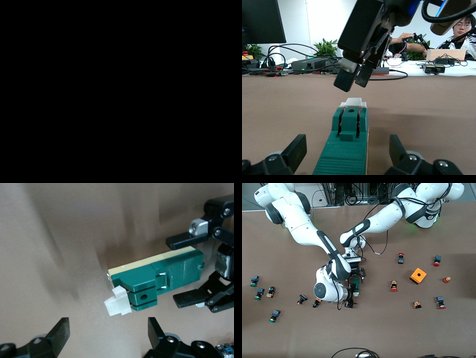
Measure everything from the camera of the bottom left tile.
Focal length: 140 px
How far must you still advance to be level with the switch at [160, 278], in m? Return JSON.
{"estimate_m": 0.018}

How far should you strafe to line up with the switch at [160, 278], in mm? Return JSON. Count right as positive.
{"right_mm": 64}

